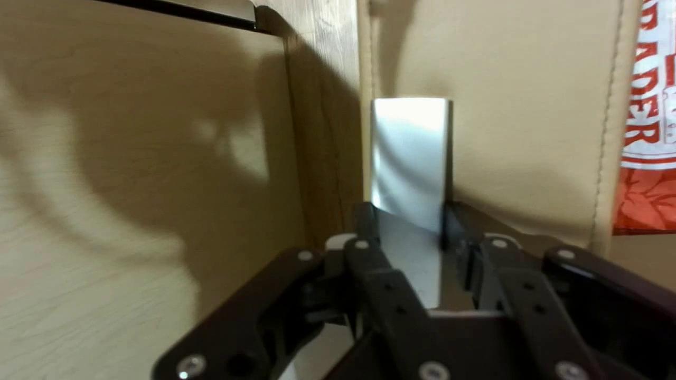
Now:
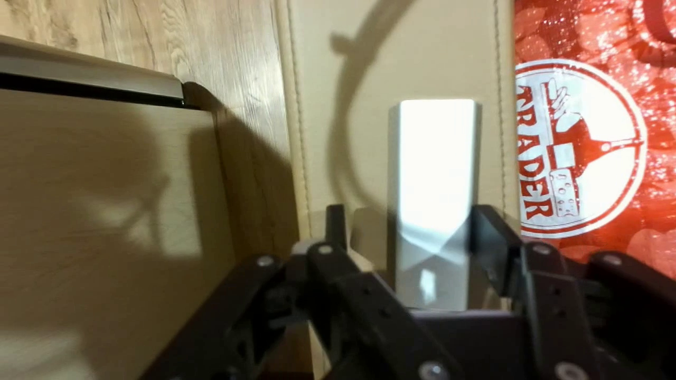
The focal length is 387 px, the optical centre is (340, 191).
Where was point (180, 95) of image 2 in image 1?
[253, 18]
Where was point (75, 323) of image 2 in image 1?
[159, 226]
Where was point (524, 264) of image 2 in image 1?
on the gripper
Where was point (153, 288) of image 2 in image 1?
[226, 205]
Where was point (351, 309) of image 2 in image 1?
on the gripper
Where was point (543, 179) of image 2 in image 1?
[653, 97]
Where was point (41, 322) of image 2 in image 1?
[131, 221]
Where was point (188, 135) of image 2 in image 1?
[259, 61]
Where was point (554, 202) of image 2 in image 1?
[663, 126]
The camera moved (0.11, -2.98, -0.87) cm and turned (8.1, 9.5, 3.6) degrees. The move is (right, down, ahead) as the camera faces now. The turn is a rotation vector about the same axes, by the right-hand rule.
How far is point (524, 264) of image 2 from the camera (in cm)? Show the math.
Match in image 1: it moves with the camera, so can't triangulate
Depth ≈ 12.0 cm
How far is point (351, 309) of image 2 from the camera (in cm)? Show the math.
Match in image 1: it moves with the camera, so can't triangulate
Depth ≈ 8.9 cm
